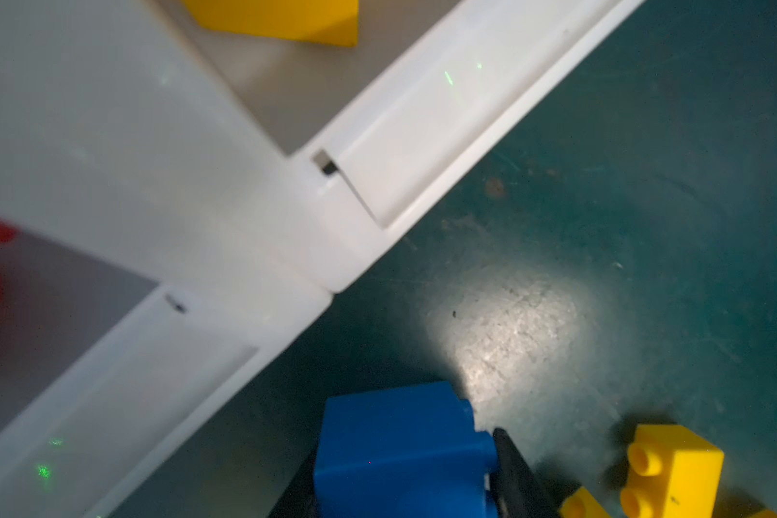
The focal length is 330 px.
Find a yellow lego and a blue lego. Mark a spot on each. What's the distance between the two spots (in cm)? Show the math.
Yellow lego: pixel (674, 473), depth ≈ 10.8 cm
Blue lego: pixel (406, 459), depth ≈ 7.4 cm
Gap across the image ≈ 9.2 cm
Depth gap = 10.8 − 7.4 = 3.4 cm
Distance = √(gap across the image² + depth gap²) = √(9.2² + 3.4²) = 9.8 cm
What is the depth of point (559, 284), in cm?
11.1
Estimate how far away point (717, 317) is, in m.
0.123
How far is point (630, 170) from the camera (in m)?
0.111
